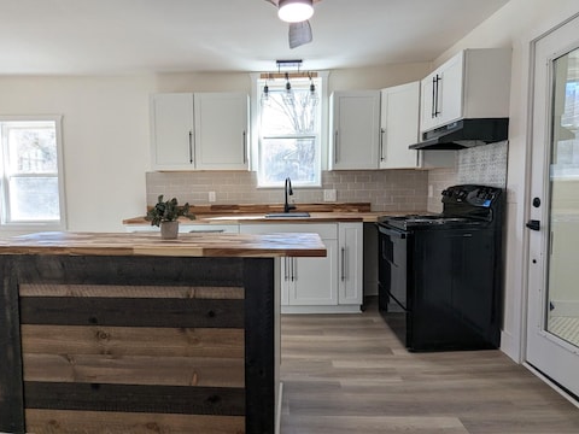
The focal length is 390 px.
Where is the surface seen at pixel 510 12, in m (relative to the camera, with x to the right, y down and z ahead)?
(1.54, -1.43, 2.78)

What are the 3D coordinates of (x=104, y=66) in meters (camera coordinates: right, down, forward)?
(-1.92, -1.56, 3.91)

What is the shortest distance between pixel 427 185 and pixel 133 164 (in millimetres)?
3280

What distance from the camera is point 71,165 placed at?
4.26 m

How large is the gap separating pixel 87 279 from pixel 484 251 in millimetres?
2618

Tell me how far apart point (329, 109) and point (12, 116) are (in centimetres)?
356

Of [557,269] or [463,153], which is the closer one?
[557,269]

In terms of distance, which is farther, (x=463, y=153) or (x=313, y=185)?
(x=313, y=185)

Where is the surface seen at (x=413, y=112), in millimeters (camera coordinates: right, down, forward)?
(1146, -974, 3664)

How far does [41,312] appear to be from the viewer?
5.91ft

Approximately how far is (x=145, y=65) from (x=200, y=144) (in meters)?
1.00

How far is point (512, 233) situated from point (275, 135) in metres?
2.47

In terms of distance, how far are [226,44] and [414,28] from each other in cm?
158

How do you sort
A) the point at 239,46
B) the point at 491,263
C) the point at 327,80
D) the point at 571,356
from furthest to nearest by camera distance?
the point at 327,80
the point at 239,46
the point at 491,263
the point at 571,356

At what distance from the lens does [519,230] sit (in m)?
2.69

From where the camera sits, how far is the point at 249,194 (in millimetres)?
4275

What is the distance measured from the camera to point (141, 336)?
180 cm

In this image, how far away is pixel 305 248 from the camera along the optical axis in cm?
167

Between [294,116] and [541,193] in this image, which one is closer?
[541,193]

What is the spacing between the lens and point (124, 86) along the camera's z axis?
13.8 feet

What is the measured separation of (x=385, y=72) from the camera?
419 cm

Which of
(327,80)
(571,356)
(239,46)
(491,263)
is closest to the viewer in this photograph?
(571,356)

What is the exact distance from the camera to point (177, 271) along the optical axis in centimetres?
174
